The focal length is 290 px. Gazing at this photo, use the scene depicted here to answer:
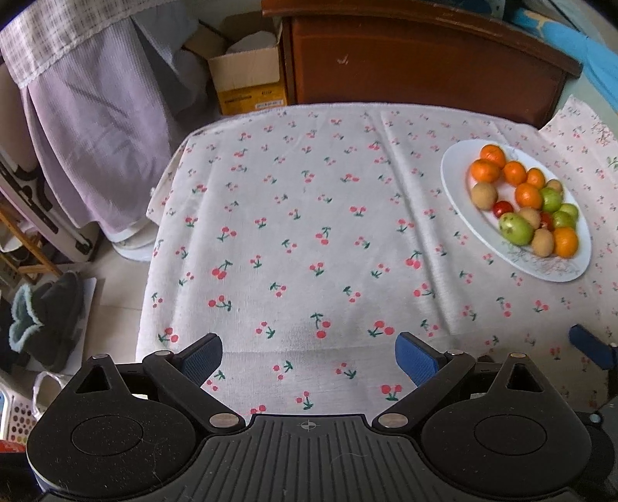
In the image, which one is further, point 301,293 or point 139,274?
point 139,274

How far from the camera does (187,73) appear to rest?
0.372 meters

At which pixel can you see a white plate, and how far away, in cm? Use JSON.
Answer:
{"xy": [456, 193], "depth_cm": 24.2}

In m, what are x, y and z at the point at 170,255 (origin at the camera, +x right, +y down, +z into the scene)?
(-0.120, -0.010, 0.229)

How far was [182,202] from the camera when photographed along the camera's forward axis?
26.4 centimetres

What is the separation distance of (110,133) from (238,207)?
34.1 centimetres

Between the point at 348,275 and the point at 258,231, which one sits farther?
the point at 258,231

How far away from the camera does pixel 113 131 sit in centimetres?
36.5

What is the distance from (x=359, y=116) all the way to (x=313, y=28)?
132mm

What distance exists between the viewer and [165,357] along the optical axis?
0.299ft

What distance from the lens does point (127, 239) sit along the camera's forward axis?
0.574 meters

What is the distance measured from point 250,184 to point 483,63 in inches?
14.26

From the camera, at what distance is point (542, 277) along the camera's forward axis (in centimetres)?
18.9

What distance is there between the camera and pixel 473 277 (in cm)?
21.0

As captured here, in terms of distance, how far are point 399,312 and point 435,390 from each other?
129mm

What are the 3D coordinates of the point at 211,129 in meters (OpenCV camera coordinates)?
(-0.130, -0.182, 0.336)

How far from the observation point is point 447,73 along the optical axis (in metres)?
0.297

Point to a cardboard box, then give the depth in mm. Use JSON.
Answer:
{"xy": [247, 81], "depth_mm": 421}

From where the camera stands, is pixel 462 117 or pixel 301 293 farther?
pixel 462 117
